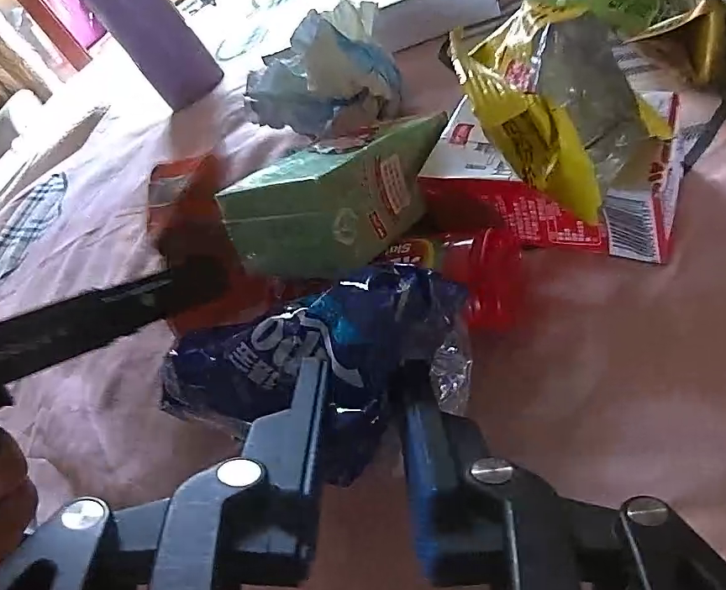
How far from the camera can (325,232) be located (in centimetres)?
15.2

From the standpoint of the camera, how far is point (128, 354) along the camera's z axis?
253mm

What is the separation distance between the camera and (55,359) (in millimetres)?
135

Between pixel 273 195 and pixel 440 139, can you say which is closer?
pixel 273 195

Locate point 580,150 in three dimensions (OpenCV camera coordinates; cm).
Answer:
(4.8, -3.1, 10.3)

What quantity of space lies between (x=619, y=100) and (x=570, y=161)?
0.075 ft

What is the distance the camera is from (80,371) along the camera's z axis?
0.877 feet

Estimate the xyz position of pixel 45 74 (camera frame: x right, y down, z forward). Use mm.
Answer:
(-1529, -1016, 1975)

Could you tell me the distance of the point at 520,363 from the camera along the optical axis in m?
0.15

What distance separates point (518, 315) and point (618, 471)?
0.06 meters

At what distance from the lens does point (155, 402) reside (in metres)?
0.22

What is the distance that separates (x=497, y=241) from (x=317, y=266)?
56 millimetres

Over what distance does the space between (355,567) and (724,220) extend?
0.504 feet

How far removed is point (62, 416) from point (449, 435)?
246 millimetres

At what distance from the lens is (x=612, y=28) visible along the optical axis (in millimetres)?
189

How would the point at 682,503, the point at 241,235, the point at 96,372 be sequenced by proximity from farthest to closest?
the point at 96,372 → the point at 241,235 → the point at 682,503

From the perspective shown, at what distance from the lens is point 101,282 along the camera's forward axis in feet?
1.03

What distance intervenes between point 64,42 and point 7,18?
34.4cm

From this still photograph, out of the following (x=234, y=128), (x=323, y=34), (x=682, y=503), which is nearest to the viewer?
(x=682, y=503)

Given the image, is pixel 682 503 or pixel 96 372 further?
pixel 96 372

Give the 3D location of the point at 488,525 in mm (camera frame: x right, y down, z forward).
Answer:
(20, 37, 75)

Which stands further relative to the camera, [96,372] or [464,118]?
[96,372]

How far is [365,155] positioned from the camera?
15.8cm
